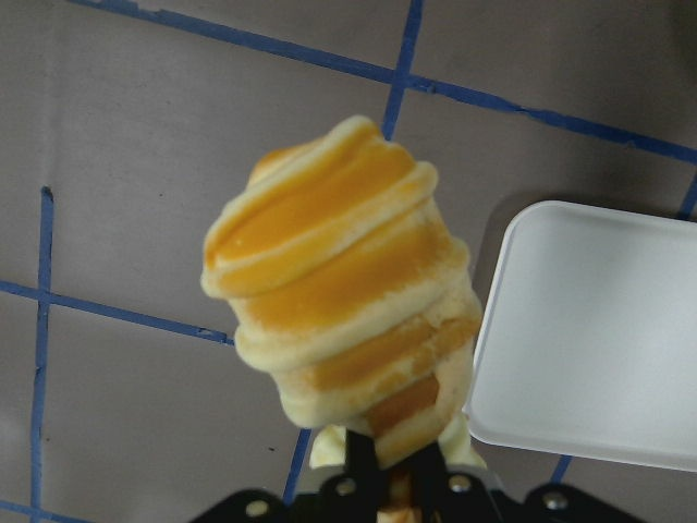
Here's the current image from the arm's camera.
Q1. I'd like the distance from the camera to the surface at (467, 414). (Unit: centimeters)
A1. roughly 44.8 cm

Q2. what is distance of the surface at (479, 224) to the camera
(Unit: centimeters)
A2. roughly 39.4 cm

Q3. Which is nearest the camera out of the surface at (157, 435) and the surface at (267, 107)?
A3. the surface at (267, 107)

